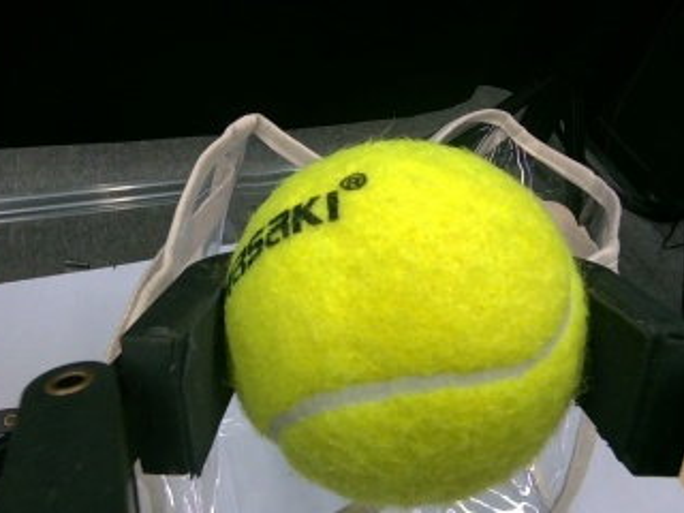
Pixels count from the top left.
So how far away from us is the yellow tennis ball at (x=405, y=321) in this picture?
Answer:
6.2 cm
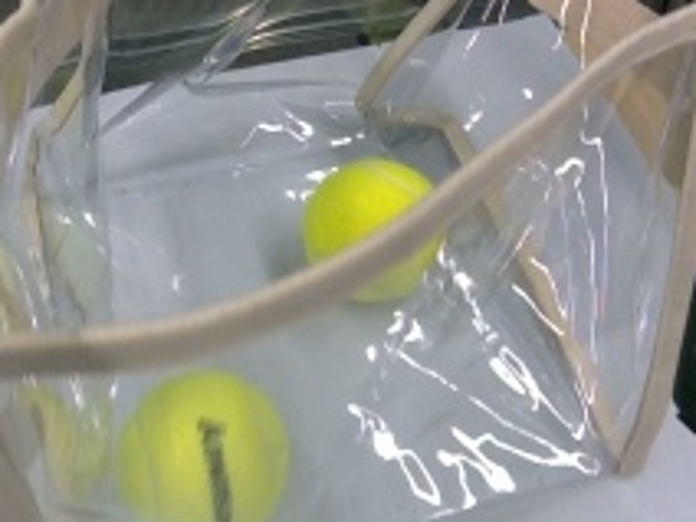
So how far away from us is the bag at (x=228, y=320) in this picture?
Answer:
11.6 cm
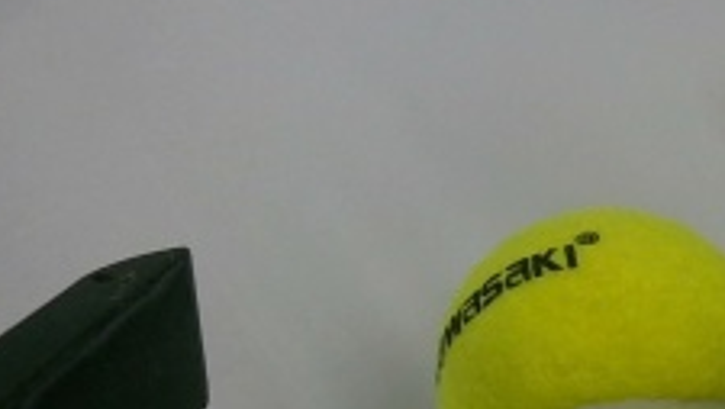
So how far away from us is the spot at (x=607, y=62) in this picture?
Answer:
21.7 cm
